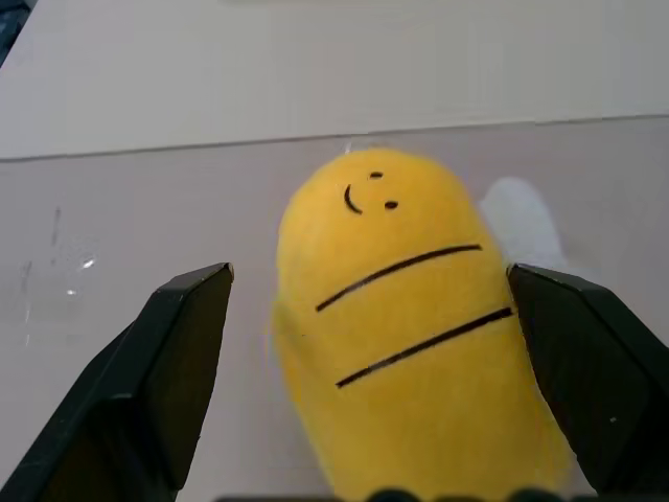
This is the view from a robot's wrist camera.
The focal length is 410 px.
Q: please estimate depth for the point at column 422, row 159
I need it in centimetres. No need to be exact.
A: Roughly 12 cm from the viewpoint.
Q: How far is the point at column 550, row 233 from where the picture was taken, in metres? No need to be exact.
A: Looks like 0.14 m.
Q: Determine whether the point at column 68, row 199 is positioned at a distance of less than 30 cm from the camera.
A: yep
